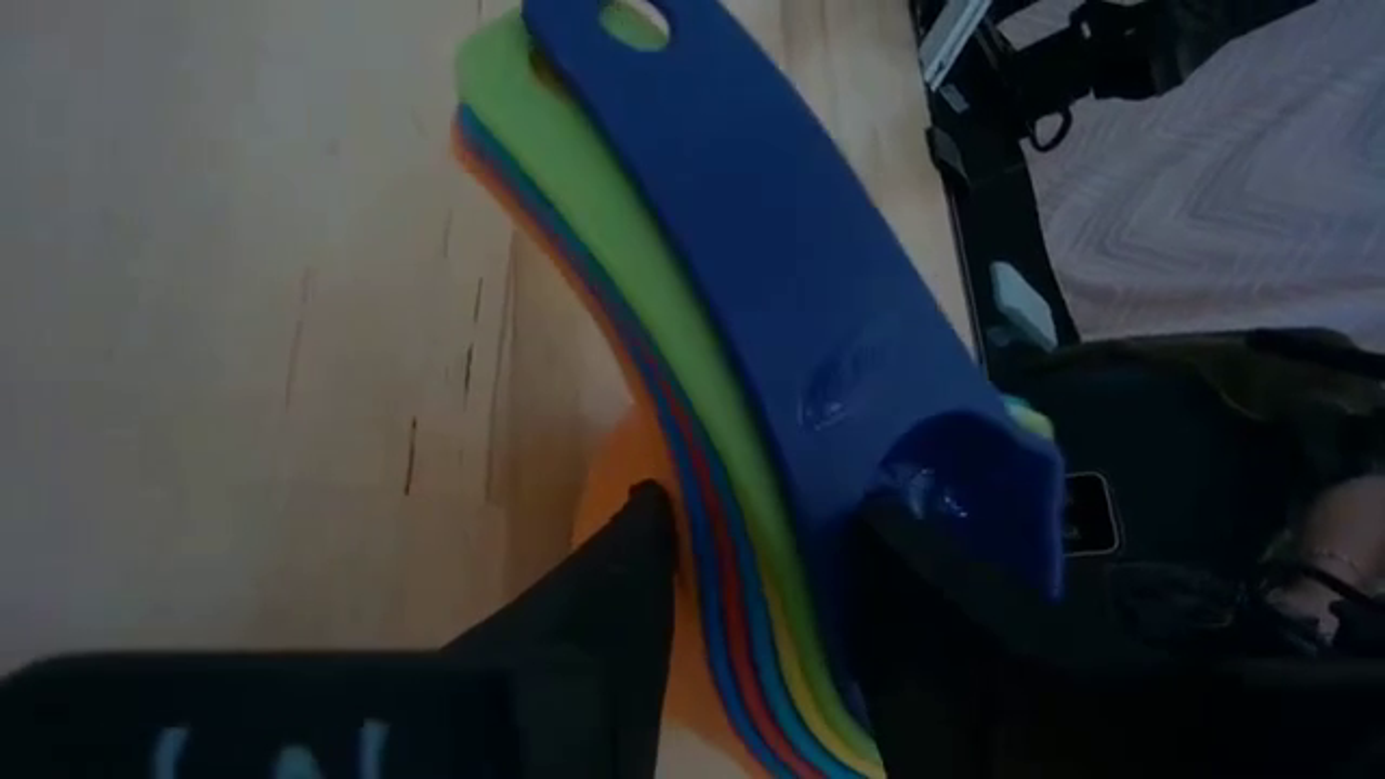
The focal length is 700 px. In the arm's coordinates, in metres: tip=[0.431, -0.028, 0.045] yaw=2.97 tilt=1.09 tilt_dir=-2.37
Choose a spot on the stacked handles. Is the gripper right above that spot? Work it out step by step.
Stacked handles: pixel (736, 585)
Where the gripper would land: (762, 519)
Error right in the image ≈ -0.012 m
Error up in the image ≈ -0.012 m
Image right, in the arm's axes = (cos(yaw), sin(yaw)) = (cos(2.97), sin(2.97)) = (-0.985, 0.171)
Image up, in the arm's axes = (-sin(yaw), cos(yaw)) = (-0.171, -0.985)
Move = error right × image right + error up × image up = -0.012 × (-0.985, 0.171) + (-0.012) × (-0.171, -0.985) = (0.014, 0.010) m
New position = tip + move = (0.431, -0.028) + (0.014, 0.010) = (0.445, -0.018) m
Distance to move = √(0.014² + 0.010²) = 0.017 m
Lined up (within 0.02 m)? 0.017 < 0.02, so yes
